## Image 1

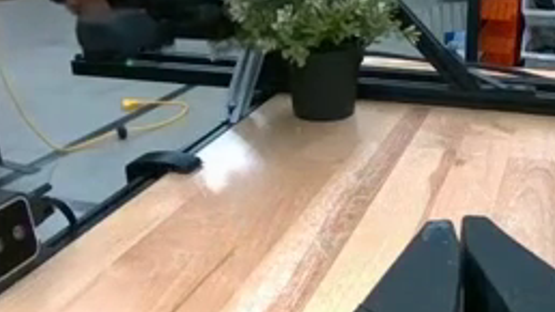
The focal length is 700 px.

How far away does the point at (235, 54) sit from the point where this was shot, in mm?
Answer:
891
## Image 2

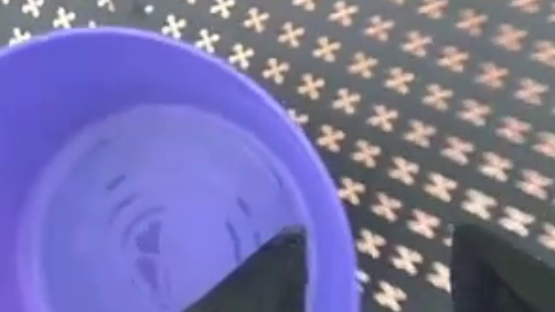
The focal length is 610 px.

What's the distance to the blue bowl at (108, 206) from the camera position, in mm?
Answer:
192
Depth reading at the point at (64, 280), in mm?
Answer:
195
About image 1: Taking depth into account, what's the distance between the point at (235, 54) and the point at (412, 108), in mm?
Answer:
250
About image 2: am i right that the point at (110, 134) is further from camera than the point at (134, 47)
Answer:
Yes.
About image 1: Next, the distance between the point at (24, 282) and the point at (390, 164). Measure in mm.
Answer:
306
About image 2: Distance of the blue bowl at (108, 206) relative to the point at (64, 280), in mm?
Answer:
28
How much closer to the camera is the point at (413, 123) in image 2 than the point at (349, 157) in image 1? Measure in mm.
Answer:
467
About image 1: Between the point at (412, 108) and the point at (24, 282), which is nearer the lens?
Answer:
point at (24, 282)
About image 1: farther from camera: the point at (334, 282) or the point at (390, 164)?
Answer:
point at (390, 164)
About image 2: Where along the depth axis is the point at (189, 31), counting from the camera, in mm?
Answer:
187
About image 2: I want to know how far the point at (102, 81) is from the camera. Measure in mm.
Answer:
168
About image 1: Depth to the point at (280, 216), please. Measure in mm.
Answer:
541
